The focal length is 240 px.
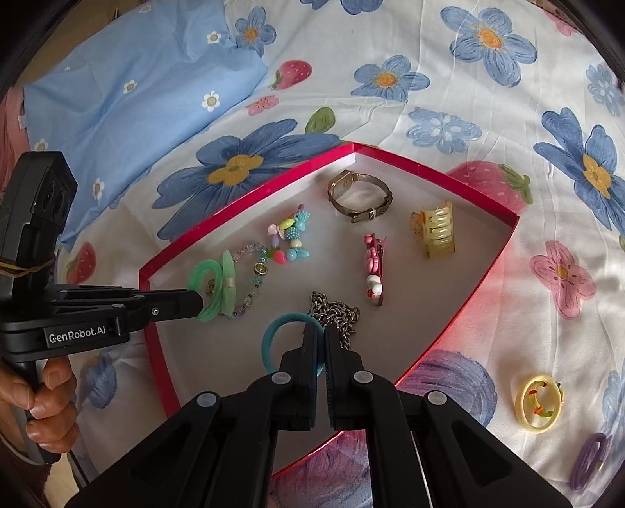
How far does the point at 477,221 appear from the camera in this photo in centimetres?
17.7

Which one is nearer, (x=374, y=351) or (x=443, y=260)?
(x=374, y=351)

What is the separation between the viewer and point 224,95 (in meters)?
0.421

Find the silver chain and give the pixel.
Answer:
[336, 313]

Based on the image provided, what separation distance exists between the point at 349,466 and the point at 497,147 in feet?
1.242

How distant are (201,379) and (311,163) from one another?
9.18 inches

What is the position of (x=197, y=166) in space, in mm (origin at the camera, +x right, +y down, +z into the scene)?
(-198, -167, 338)

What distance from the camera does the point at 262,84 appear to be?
0.473 m

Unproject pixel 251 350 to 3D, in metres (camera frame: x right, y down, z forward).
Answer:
(-0.044, 0.055, 0.150)

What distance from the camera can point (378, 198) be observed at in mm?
220

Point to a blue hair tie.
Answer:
(274, 344)

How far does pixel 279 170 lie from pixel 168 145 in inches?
13.20

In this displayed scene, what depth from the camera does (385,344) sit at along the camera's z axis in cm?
13.5

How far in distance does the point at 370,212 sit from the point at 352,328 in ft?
0.347

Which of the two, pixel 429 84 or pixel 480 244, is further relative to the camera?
pixel 429 84

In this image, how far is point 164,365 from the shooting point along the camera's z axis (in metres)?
0.135

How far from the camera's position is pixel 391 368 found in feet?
0.410

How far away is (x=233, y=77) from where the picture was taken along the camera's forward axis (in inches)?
16.08
